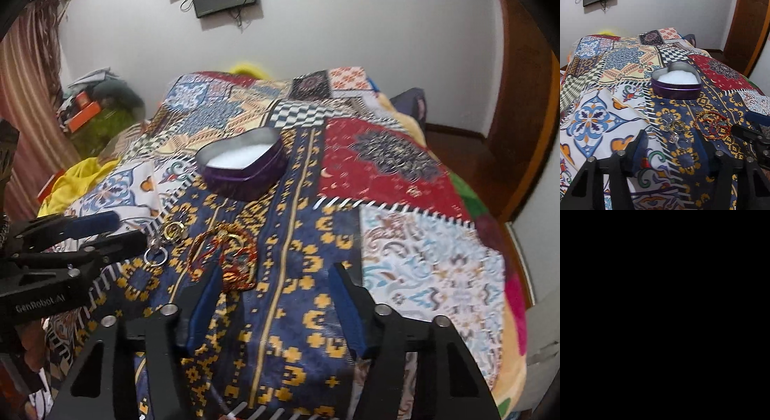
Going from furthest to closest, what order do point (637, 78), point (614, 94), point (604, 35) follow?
point (604, 35), point (637, 78), point (614, 94)

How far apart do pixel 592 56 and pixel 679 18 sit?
1.337m

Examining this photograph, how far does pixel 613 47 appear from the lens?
1.480 ft

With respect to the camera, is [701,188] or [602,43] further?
[602,43]

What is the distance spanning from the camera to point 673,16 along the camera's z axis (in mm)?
1088

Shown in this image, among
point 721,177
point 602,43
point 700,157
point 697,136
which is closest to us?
point 721,177

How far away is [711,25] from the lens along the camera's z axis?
1332mm

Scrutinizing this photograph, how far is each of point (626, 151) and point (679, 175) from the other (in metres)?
0.065

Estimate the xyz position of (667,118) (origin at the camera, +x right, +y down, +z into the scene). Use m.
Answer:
(0.003, 0.022, 0.173)

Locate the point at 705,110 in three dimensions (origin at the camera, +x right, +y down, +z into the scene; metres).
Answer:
(0.071, 0.009, 0.180)

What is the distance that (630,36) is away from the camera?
3.716 feet

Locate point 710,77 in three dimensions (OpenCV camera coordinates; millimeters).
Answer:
(113, -69, 247)

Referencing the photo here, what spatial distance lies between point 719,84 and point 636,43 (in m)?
0.593

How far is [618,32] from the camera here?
1028 millimetres

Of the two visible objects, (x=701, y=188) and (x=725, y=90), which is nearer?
(x=701, y=188)

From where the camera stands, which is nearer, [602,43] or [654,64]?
[654,64]

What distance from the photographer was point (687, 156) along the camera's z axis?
128mm

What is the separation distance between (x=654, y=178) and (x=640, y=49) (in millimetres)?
345

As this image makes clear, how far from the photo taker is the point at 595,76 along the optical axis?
225mm

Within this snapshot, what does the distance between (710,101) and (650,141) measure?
0.137 m

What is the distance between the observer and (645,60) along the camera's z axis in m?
0.285

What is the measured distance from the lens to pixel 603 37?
1.643ft

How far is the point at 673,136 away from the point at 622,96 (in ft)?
0.397
